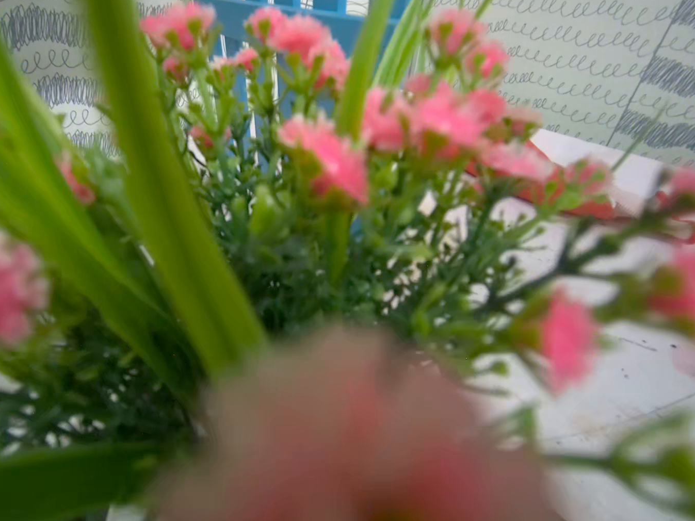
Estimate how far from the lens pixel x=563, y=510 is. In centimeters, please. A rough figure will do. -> 15 centimeters
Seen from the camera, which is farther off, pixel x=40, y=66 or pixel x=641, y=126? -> Pixel x=641, y=126
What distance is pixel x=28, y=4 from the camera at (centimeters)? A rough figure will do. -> 28 centimeters
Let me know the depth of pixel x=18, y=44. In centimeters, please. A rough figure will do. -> 29 centimeters
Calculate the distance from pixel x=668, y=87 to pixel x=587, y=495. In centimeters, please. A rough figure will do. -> 49 centimeters
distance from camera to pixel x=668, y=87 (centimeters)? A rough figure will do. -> 47 centimeters
